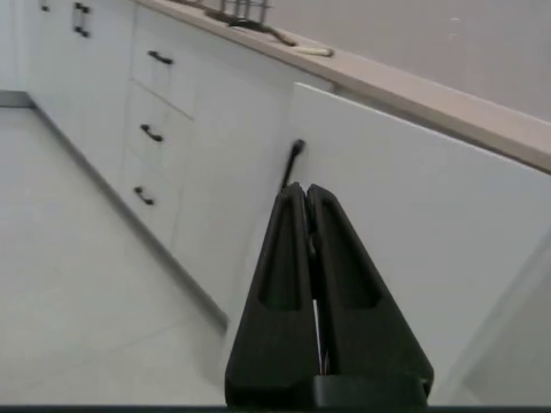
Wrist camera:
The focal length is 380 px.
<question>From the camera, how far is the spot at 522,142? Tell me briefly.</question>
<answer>The spot at 522,142 sits 476 millimeters from the camera.</answer>
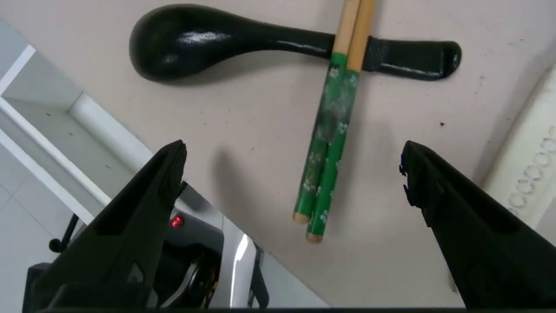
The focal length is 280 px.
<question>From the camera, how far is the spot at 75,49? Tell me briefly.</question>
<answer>The spot at 75,49 sits 163 millimeters from the camera.</answer>
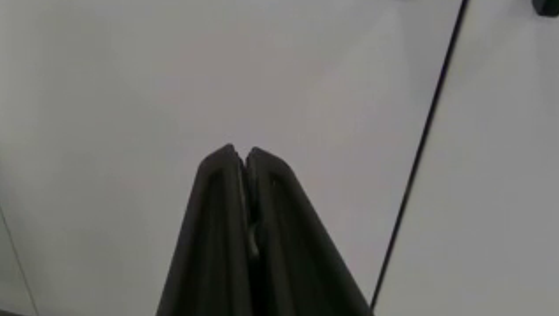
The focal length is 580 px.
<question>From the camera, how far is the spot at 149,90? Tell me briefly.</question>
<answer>The spot at 149,90 sits 430 millimeters from the camera.</answer>
